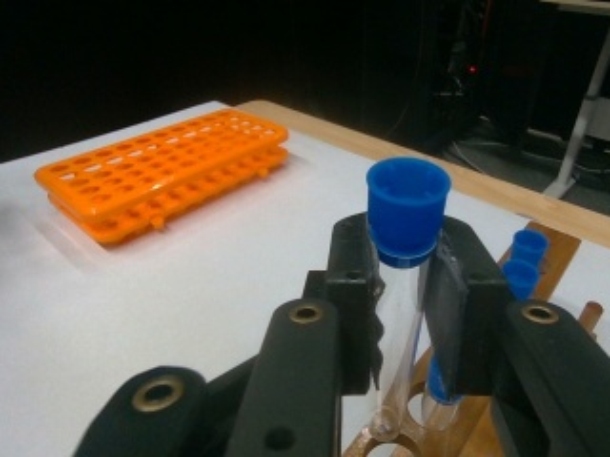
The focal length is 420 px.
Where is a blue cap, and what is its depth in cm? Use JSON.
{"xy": [406, 181], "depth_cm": 7.8}
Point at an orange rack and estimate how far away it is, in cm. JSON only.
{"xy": [132, 183], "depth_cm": 39.5}
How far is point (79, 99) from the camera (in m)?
1.046
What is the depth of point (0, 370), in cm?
28.2
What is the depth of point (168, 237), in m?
0.405
